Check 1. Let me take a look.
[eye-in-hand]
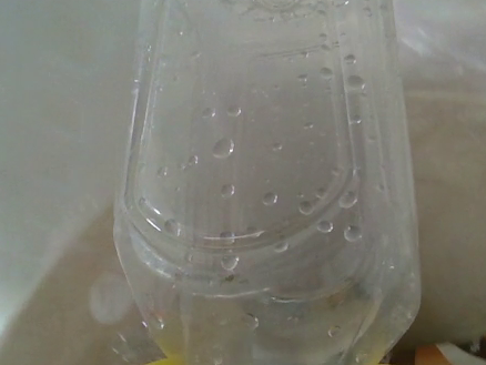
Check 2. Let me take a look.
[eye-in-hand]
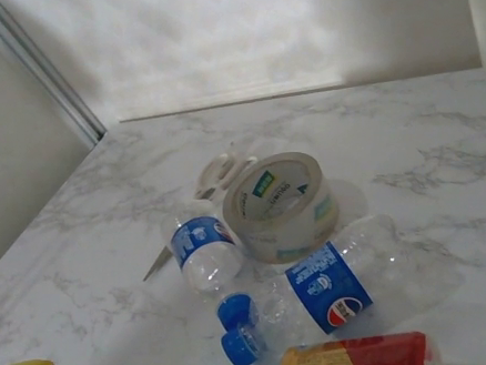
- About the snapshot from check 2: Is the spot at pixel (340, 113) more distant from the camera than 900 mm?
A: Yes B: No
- B
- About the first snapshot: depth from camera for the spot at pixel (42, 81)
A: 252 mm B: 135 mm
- A
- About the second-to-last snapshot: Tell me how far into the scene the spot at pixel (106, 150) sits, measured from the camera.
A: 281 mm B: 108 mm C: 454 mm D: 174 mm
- A
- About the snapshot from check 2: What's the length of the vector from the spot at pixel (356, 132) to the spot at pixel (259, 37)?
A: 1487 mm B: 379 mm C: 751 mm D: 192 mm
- D
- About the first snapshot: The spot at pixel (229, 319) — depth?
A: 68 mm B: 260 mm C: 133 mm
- A
